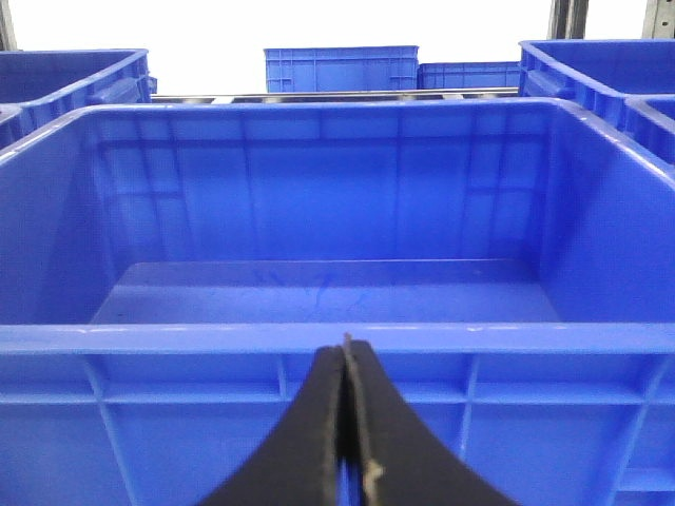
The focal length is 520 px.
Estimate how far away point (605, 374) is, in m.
0.192
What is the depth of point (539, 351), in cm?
17.8
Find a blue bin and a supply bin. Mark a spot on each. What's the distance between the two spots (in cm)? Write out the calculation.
Blue bin: pixel (322, 69), depth ≈ 145.2 cm
Supply bin: pixel (567, 76), depth ≈ 55.6 cm
Gap across the image ≈ 41.5 cm
Depth gap = 145.2 - 55.6 = 89.6 cm
Total distance = √(gap across the image² + depth gap²) = √(41.5² + 89.6²) = 98.7 cm
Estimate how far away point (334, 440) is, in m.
0.078
